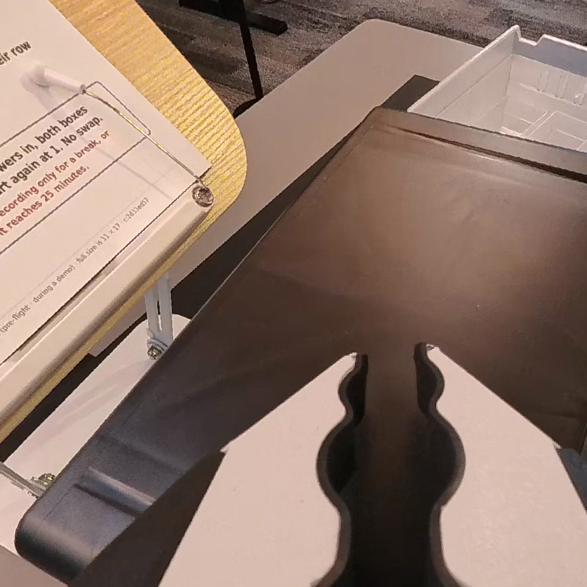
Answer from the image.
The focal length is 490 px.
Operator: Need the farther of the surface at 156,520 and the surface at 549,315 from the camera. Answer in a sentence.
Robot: Checking the surface at 156,520 against the surface at 549,315, the farther from the camera turns out to be the surface at 549,315.
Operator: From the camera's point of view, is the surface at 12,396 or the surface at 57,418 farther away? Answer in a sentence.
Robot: Comparing how far the surface at 57,418 and the surface at 12,396 are from the camera, the farther is the surface at 57,418.
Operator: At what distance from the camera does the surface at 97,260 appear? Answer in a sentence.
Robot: The z-distance from the camera to the surface at 97,260 is 287mm.
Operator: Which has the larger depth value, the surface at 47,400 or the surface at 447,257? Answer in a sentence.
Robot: Checking the surface at 47,400 against the surface at 447,257, the farther from the camera turns out to be the surface at 47,400.
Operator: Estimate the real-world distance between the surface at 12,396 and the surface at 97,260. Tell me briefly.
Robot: Straight-line distance, the surface at 12,396 to the surface at 97,260: 81mm.
